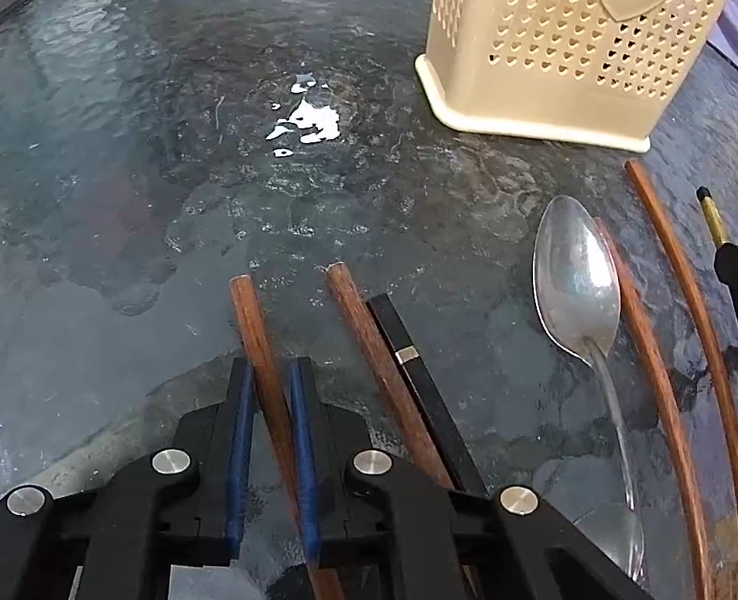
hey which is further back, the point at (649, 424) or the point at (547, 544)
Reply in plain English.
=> My answer is the point at (649, 424).
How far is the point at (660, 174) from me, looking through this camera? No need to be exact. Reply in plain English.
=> Depth: 220mm.
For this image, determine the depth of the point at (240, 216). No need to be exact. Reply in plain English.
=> I'd estimate 162mm.
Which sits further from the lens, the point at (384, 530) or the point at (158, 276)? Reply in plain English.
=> The point at (158, 276) sits farther back.
